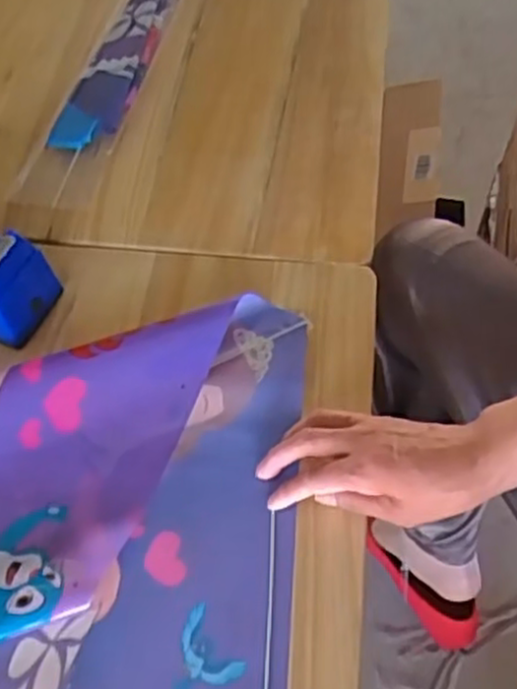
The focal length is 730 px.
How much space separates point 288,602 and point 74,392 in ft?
0.760

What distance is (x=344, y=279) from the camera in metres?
0.678

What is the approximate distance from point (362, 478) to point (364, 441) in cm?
2.6

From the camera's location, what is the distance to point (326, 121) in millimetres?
805

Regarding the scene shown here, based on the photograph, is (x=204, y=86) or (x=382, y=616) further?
(x=382, y=616)

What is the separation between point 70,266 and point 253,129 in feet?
0.808

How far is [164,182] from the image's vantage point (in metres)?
0.773

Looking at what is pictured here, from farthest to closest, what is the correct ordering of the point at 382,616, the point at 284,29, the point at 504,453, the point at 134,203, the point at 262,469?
1. the point at 382,616
2. the point at 284,29
3. the point at 134,203
4. the point at 262,469
5. the point at 504,453

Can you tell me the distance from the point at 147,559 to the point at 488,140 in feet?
4.774

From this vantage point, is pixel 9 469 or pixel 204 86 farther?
pixel 204 86

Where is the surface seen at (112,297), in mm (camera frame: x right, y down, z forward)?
(-138, -46, 701)

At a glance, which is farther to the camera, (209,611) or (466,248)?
(466,248)

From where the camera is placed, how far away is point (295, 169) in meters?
0.747

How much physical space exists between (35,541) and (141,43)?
0.572m

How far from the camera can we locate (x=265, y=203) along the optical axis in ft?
2.446

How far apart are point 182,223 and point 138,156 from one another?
106 millimetres

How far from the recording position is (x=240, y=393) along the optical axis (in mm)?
615

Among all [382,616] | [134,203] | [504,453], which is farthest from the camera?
[382,616]

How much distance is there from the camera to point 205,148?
78.8 centimetres

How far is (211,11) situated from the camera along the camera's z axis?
35.05 inches

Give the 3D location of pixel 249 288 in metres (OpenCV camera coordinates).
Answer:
(-0.008, -0.054, 0.689)

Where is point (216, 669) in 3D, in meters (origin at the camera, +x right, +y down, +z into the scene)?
(-0.027, 0.217, 0.514)

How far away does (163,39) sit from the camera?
2.870 feet
